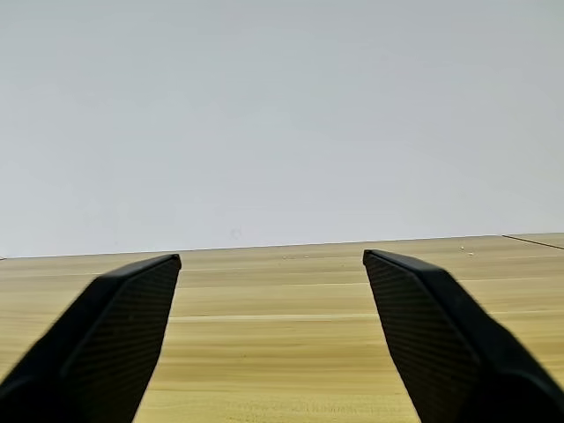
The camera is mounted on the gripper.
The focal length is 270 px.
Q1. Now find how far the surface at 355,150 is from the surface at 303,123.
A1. around 11.8 cm

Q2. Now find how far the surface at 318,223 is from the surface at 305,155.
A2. around 14.9 cm

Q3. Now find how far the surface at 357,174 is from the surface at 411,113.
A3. around 14.9 cm

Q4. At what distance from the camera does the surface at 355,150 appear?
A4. around 54.3 cm

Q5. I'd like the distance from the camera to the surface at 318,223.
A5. around 59.3 cm

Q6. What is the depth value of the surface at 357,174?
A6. around 55.6 cm

